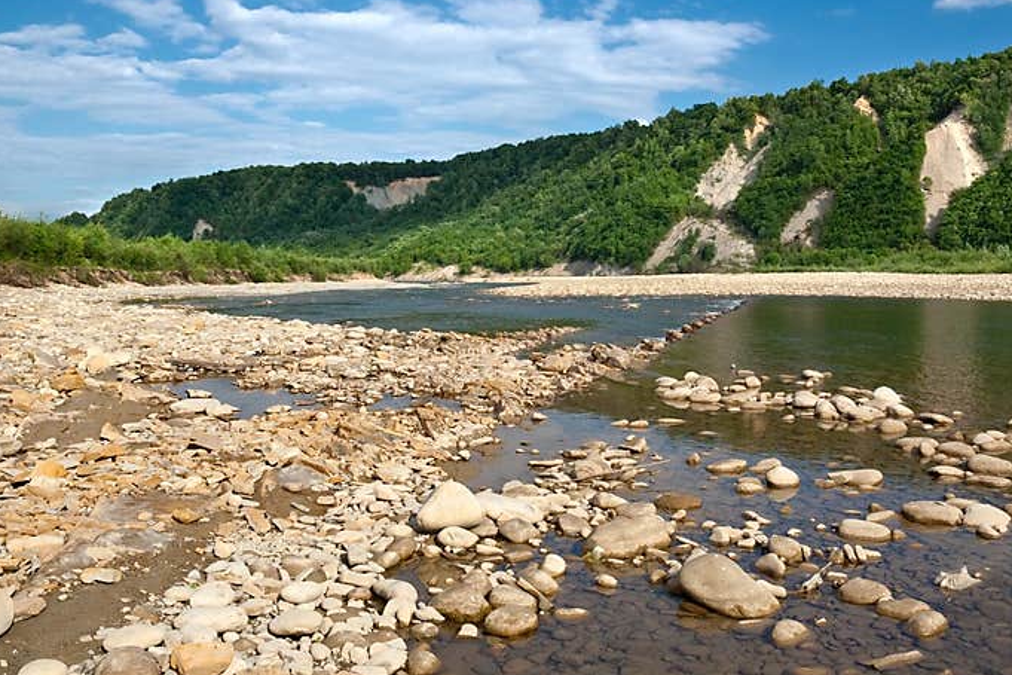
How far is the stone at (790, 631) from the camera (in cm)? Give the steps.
Edges: (769, 634), (811, 633)
Real size ~ 29.8 cm
Apparent size = sqrt((811 - 769)**2 + (634 - 633)**2) = 42 px
Focal length ~ 800 px
Depth = focal length * real size / apparent size = 800 * 29.8 / 42 = 567.6 cm
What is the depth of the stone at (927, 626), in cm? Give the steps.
Edges: (905, 624), (948, 624)
Real size ~ 31.9 cm
Apparent size = 948 - 905 = 43 px
Depth = focal length * real size / apparent size = 800 * 31.9 / 43 = 593.5 cm
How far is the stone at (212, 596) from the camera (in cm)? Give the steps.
Edges: (189, 596), (235, 596)
Real size ~ 34.0 cm
Apparent size = 235 - 189 = 46 px
Depth = focal length * real size / apparent size = 800 * 34.0 / 46 = 591.3 cm
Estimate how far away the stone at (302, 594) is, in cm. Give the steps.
Edges: (279, 592), (324, 592)
Real size ~ 34.3 cm
Apparent size = 324 - 279 = 45 px
Depth = focal length * real size / apparent size = 800 * 34.3 / 45 = 609.8 cm
